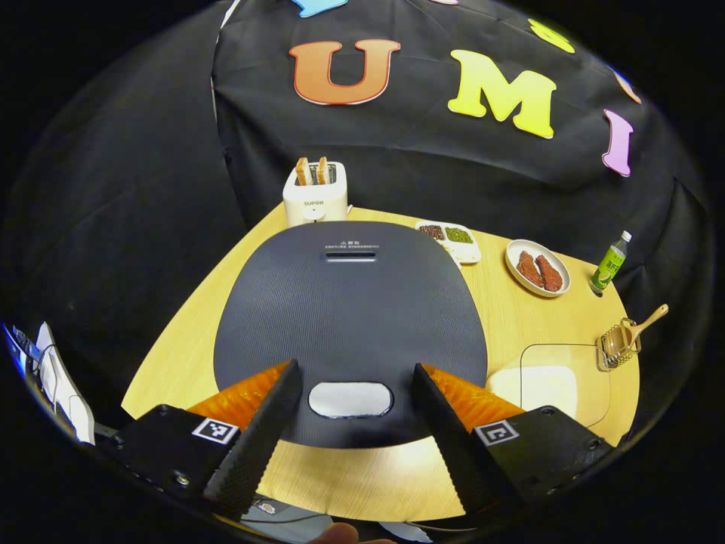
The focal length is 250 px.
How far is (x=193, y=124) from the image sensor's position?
46.2cm

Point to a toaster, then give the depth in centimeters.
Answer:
(316, 196), 39.0 centimeters

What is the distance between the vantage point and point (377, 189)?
674mm

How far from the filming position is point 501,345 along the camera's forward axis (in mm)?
339

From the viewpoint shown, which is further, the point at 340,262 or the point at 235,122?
the point at 235,122

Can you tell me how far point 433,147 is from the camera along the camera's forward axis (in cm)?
56.3

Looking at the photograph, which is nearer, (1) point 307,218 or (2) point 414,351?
(2) point 414,351

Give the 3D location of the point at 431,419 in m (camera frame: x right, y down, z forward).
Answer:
(0.037, 0.091, 0.104)

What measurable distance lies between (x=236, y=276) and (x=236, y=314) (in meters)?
0.325

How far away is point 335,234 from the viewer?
228mm

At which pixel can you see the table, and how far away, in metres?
[185,362], 0.295 metres

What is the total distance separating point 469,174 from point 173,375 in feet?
2.832

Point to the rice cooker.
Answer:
(349,316)

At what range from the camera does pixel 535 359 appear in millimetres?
285

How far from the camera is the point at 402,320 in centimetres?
17.1

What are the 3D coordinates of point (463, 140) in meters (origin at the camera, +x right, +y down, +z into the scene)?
(0.276, -0.414, 0.530)

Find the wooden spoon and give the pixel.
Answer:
(639, 329)

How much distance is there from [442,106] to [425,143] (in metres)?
0.142

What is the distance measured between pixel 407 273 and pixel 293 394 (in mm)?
138

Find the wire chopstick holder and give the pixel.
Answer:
[615, 350]

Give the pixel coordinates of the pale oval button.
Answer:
(349, 400)

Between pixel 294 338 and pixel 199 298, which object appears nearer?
pixel 294 338

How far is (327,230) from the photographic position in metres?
0.233
